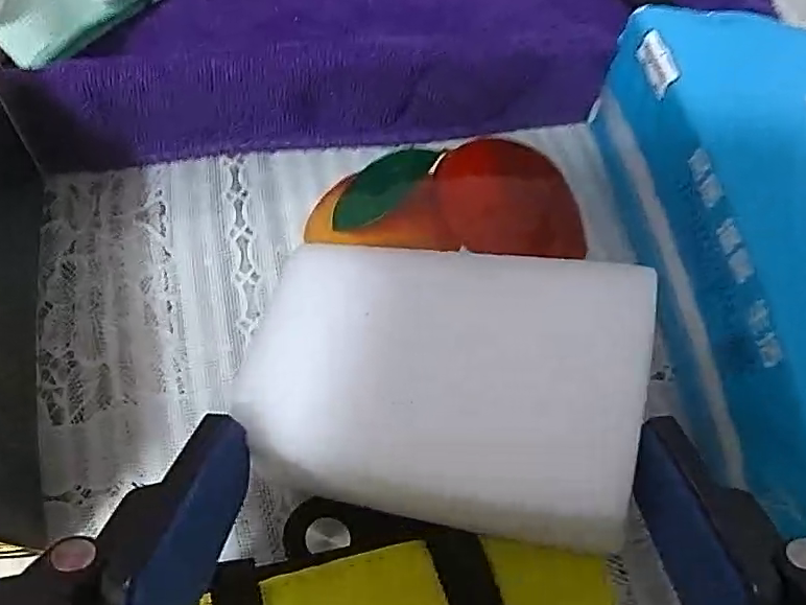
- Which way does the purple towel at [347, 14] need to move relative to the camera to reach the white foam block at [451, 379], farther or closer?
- closer
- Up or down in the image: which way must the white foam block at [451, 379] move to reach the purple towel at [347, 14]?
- up
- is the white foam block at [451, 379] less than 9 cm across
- yes
